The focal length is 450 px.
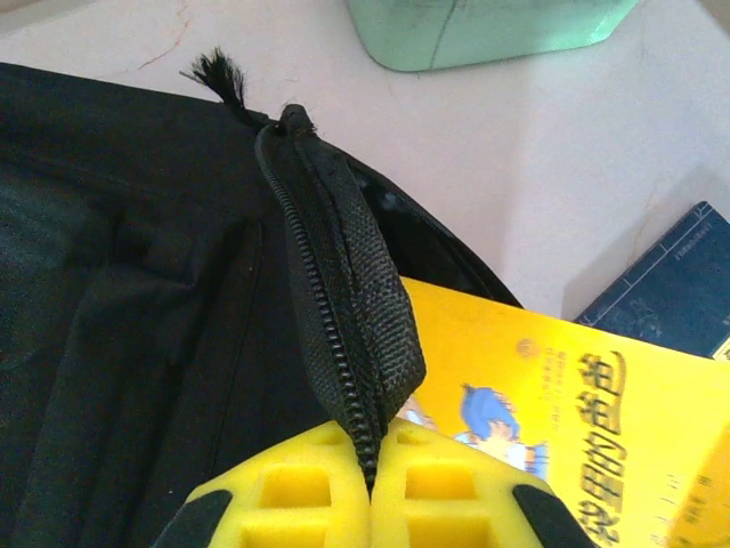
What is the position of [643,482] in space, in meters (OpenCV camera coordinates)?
(0.111, 0.084, 0.177)

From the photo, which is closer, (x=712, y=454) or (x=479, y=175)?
(x=712, y=454)

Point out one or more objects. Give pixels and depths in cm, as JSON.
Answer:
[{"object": "dark navy paperback", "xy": [673, 285], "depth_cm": 35.7}]

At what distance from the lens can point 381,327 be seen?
83mm

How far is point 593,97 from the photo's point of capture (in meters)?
0.405

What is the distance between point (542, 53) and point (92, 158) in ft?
1.252

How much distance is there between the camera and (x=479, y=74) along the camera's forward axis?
39.2cm

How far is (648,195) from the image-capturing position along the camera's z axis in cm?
38.5

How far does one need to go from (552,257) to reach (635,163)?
0.128 meters

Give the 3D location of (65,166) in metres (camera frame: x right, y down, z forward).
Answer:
(-0.203, -0.071, 0.300)

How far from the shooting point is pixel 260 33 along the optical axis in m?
0.373

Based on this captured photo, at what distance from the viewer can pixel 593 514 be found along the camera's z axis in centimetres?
18.2

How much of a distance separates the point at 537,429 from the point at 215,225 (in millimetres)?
227

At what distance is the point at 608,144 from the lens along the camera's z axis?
393mm

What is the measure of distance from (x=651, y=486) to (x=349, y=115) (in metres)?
0.310

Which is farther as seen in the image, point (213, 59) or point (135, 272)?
point (213, 59)

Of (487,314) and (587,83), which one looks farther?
(587,83)

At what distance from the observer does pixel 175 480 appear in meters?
0.256
